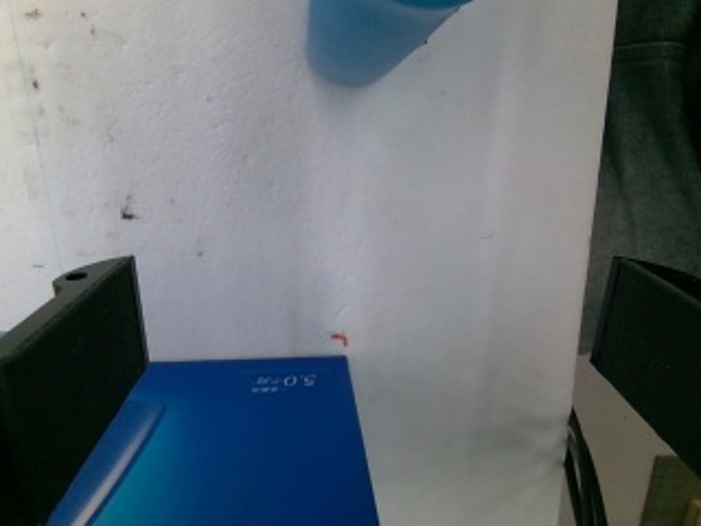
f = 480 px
nearer item, point (642, 79) vs point (393, 167) - point (393, 167)
distance point (393, 167) to point (467, 237) - 58 millimeters
farther from camera (point (621, 483) vs point (395, 441)) - point (621, 483)
d_depth(point (616, 474), point (515, 161)) - 830 millimeters
point (515, 161) / point (616, 474) distance - 1107 millimeters
point (467, 237) z distance from camera - 267 millimeters
